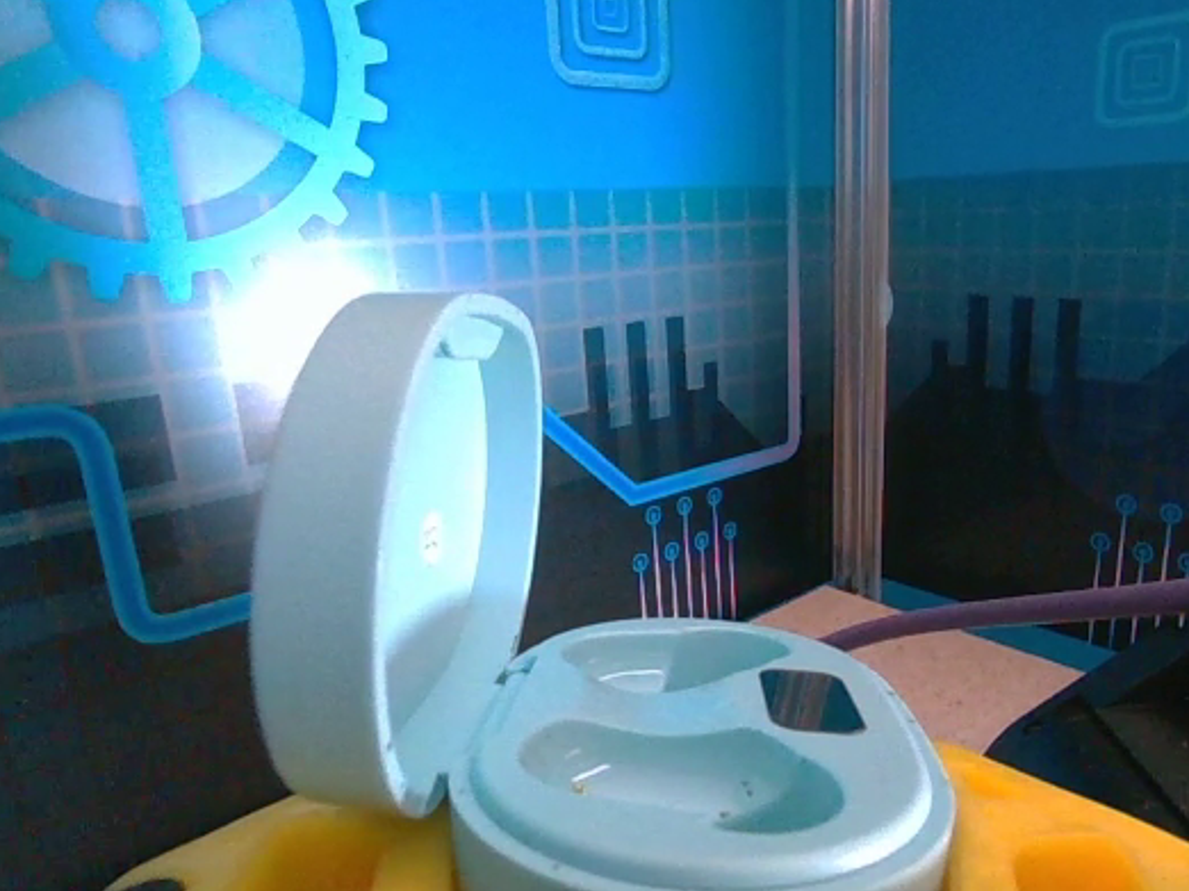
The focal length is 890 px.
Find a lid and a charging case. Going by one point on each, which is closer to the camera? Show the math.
Lid: at (452, 534), depth ≈ 9.3 cm
Charging case: at (766, 871), depth ≈ 5.3 cm
Compare the depths: 5.3 < 9.3
Closer: charging case
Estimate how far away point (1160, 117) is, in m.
0.666
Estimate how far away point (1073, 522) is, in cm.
78.6
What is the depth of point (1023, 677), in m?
0.727
